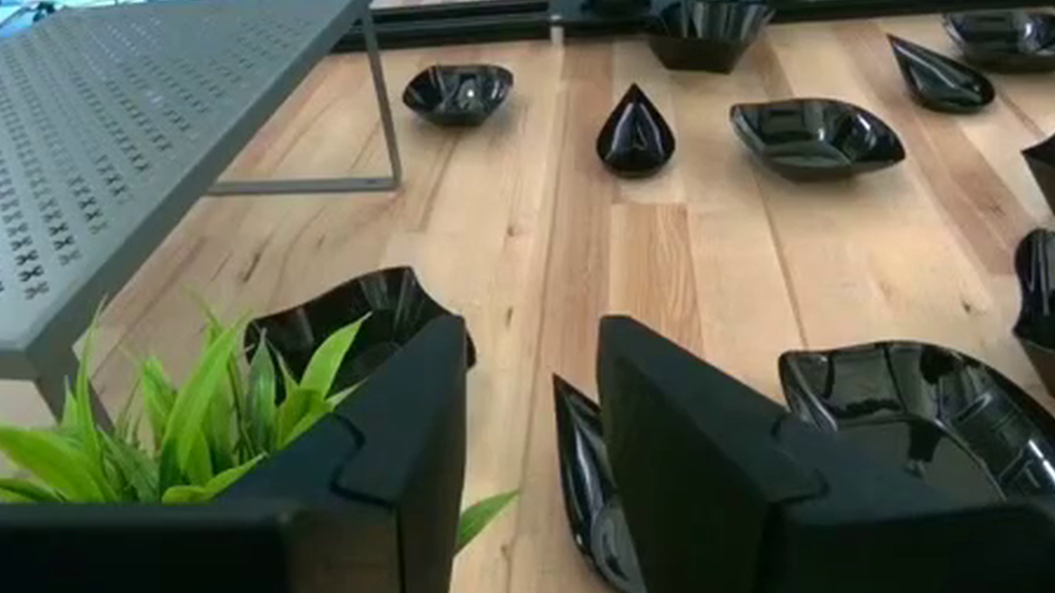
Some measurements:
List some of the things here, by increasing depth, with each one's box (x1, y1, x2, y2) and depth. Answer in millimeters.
1. black glossy bowl: [729, 98, 905, 180], 462 mm
2. black glossy bowl: [595, 84, 675, 178], 496 mm
3. black glossy bowl: [889, 35, 996, 113], 517 mm
4. black glossy bowl: [403, 66, 513, 127], 588 mm

